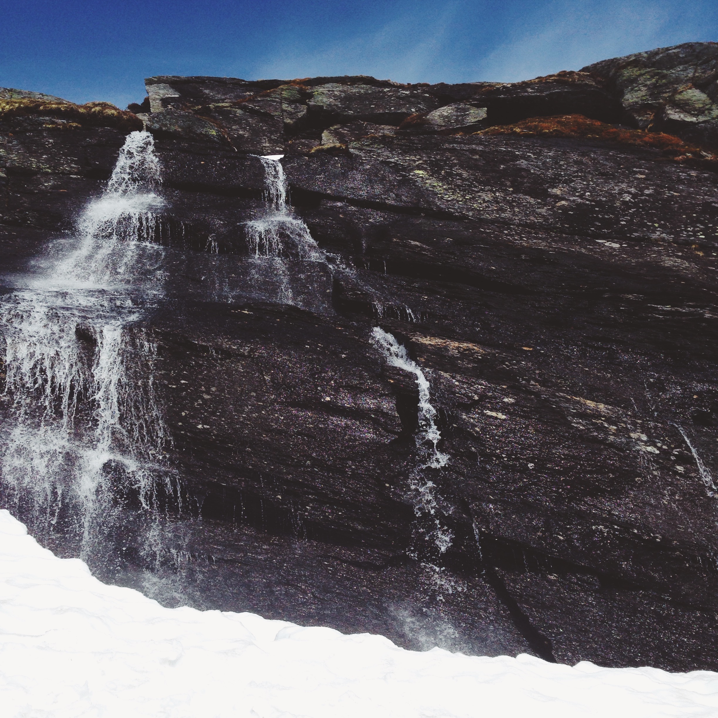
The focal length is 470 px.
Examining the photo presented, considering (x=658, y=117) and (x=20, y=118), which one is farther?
(x=658, y=117)

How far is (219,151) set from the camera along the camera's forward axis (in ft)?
49.7

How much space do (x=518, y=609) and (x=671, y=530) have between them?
10.4ft

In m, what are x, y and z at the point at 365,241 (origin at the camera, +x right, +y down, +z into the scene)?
(0.20, -3.34, 13.20)

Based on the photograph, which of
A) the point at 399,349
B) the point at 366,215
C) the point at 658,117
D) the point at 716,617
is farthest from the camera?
the point at 658,117

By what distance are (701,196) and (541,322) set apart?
7337 millimetres

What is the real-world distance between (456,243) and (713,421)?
7306mm

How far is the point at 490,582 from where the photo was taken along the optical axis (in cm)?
800

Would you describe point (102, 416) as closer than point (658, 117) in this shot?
Yes

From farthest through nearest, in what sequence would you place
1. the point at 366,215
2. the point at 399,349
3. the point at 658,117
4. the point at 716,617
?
1. the point at 658,117
2. the point at 366,215
3. the point at 399,349
4. the point at 716,617

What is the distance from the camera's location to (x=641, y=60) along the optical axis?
2009 centimetres

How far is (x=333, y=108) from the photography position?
22109 millimetres

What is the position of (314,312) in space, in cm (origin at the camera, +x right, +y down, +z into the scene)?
(-106, -111, 1117)

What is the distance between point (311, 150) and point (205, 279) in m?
7.33

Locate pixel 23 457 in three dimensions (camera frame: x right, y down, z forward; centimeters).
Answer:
(-591, 175, 822)

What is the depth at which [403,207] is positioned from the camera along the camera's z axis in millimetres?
13969

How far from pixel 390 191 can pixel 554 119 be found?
28.4ft

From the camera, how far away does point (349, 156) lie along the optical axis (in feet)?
49.9

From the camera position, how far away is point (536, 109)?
1992cm

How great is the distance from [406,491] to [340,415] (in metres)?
1.91

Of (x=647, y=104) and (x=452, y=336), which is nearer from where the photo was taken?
(x=452, y=336)

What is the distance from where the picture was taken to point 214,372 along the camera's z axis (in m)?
9.45

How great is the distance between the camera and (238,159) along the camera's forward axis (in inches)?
588
